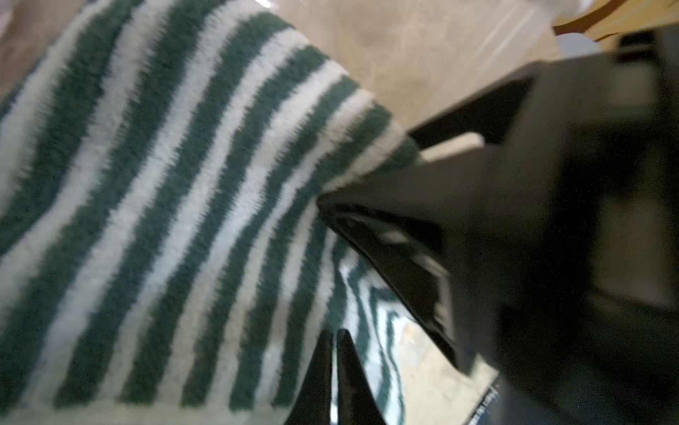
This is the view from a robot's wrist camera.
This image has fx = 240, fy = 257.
In the tool frame, the green-and-white striped folded terry towel at pixel (176, 191) is offset from the fingertips by 60 mm left, 53 mm up and 20 mm forward.
